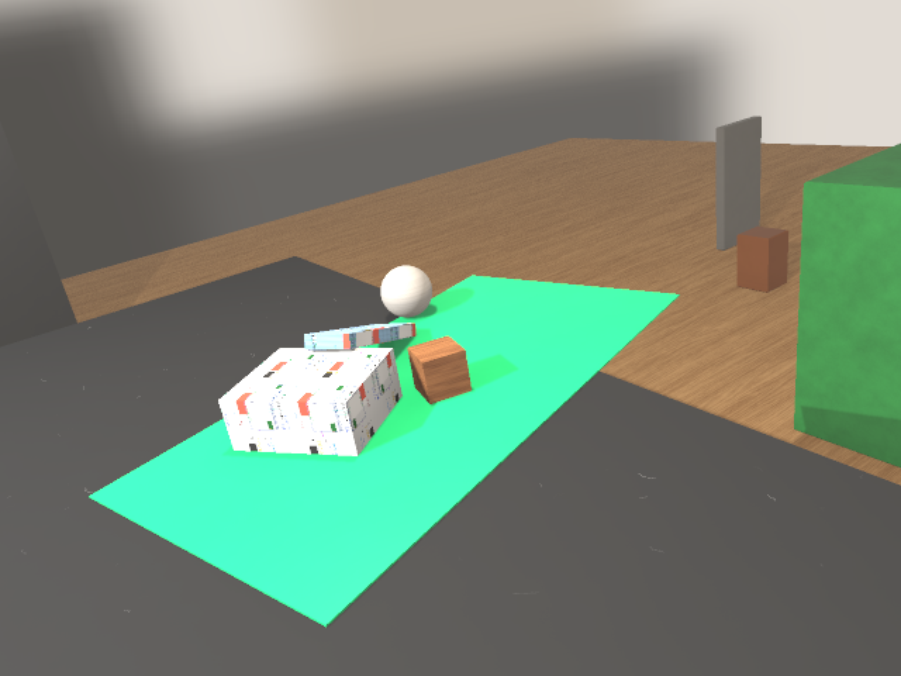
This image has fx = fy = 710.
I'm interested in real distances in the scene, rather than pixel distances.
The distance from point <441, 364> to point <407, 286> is 7 inches.
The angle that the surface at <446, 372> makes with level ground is 90 deg.
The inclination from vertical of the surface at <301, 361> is 90 deg.
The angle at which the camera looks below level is 23 deg.
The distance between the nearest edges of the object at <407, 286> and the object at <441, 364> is 6 inches.
